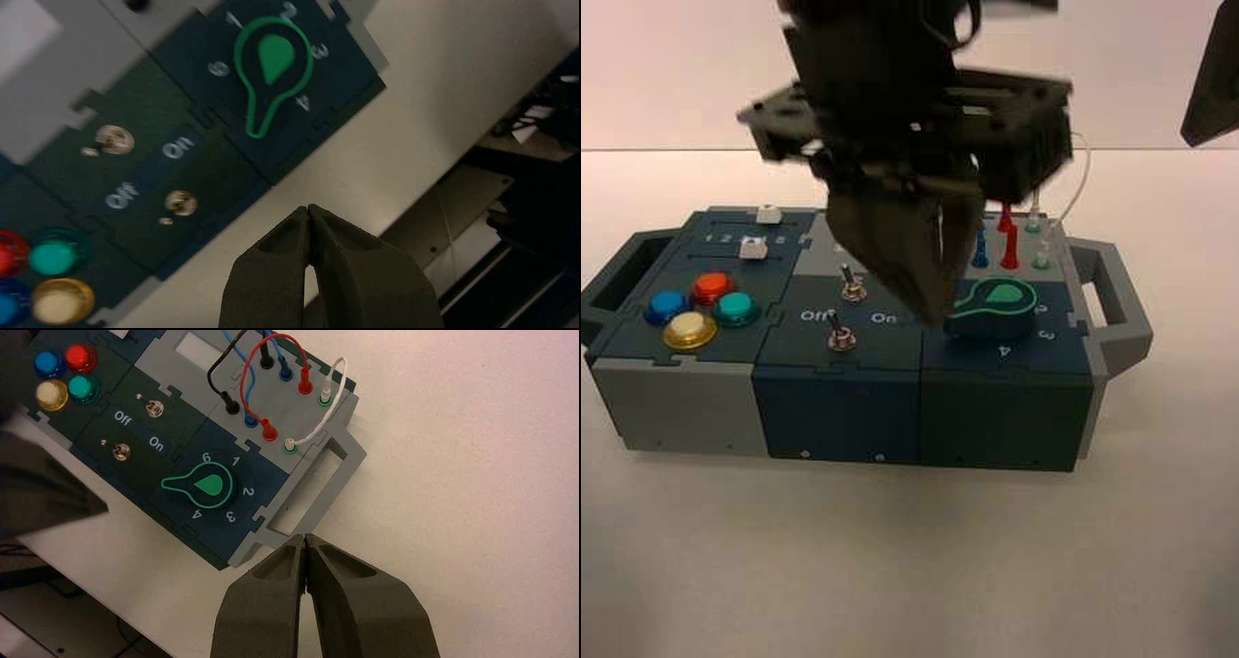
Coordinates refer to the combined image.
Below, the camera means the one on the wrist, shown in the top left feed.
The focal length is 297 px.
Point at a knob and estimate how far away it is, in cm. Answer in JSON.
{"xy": [273, 57], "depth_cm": 15.7}
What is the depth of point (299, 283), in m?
0.07
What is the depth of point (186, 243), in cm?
19.5
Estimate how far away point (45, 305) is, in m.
0.18
